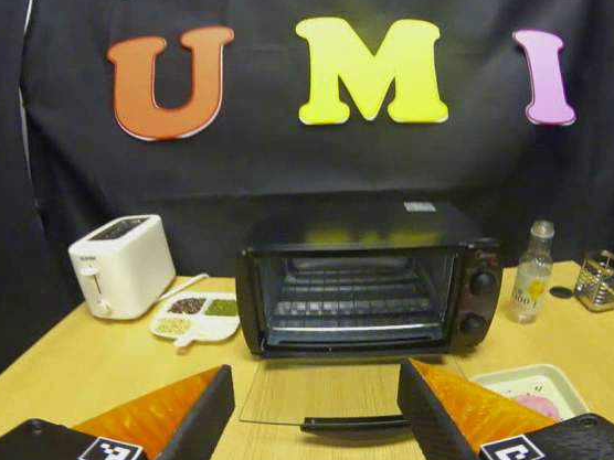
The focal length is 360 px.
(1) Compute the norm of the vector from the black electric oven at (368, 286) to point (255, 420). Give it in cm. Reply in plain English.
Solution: It's about 28.3 cm.
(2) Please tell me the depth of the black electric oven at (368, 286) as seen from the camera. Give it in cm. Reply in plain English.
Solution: Its depth is about 52.6 cm.
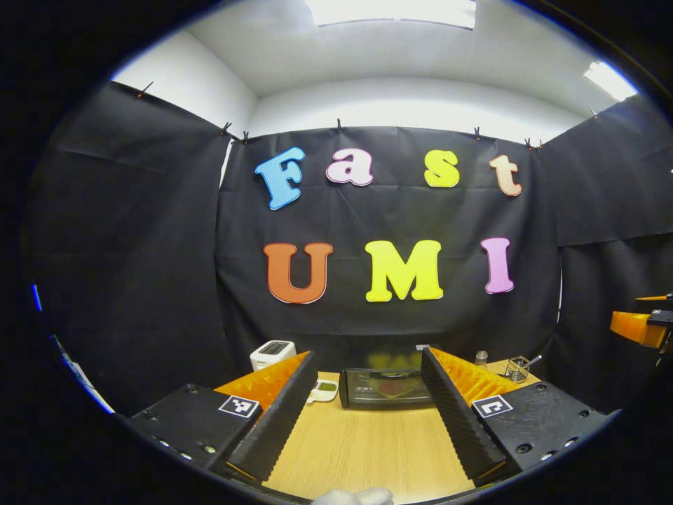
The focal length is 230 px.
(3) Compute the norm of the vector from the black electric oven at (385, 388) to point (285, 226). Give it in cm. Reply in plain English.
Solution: It's about 79.1 cm.
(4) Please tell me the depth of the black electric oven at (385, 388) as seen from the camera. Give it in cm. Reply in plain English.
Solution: Its depth is about 48.4 cm.
